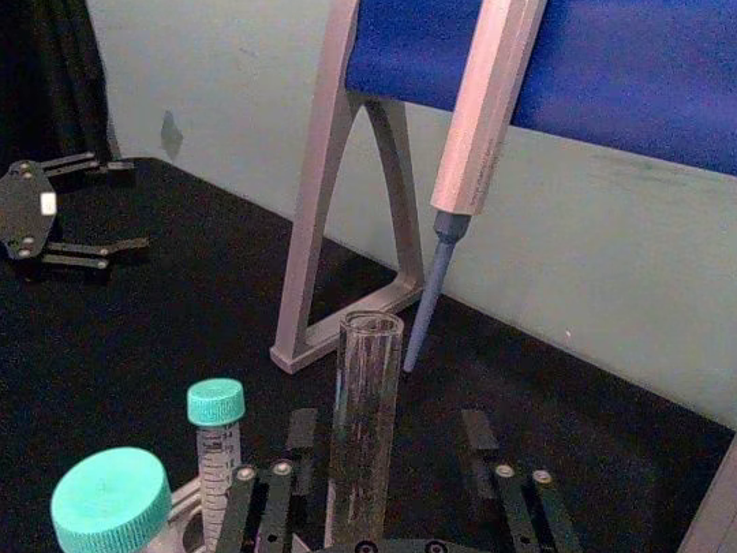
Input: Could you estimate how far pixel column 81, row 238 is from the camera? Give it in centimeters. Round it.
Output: 61 cm
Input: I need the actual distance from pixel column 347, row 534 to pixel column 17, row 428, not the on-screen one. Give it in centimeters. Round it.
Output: 30 cm
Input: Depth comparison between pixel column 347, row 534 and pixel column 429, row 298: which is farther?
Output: pixel column 429, row 298
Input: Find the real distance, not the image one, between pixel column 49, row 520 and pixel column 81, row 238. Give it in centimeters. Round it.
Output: 39 cm
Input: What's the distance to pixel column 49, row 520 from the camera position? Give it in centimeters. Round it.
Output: 30 cm
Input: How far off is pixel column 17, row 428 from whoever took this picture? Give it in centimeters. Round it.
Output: 36 cm
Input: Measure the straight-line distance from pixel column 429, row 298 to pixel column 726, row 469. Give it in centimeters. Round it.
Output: 15 cm
